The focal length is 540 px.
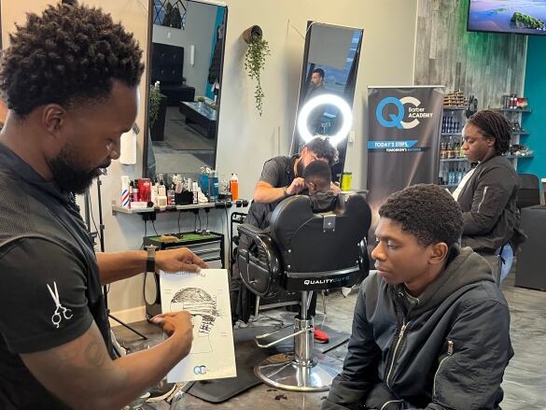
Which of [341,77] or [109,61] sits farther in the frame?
[341,77]

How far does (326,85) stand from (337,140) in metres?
0.59

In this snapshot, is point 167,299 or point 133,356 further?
point 167,299

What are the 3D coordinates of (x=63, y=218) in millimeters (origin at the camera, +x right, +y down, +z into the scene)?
(-380, 24, 964)

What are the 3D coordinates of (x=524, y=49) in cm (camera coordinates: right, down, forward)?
(391, -243, 866)

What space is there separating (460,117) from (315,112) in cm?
296

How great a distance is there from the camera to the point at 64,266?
2.87ft

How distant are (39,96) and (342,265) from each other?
8.28 feet

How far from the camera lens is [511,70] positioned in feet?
28.0

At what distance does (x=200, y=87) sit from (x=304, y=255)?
2181 millimetres

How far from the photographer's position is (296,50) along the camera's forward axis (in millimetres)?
5481

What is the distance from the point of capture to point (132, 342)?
4.01 meters

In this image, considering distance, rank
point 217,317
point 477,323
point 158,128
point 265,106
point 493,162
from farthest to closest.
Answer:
point 265,106
point 158,128
point 493,162
point 217,317
point 477,323

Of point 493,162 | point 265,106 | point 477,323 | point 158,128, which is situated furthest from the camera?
point 265,106

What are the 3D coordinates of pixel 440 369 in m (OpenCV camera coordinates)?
(0.49, 0.48, 1.62)

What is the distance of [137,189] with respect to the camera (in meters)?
4.34

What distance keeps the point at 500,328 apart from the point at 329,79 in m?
4.14

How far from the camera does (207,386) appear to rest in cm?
335

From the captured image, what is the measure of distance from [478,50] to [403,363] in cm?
724

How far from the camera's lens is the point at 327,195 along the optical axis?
3.20 m

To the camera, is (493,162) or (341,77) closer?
(493,162)

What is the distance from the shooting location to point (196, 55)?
4.55 meters

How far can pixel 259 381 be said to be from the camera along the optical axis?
3475mm
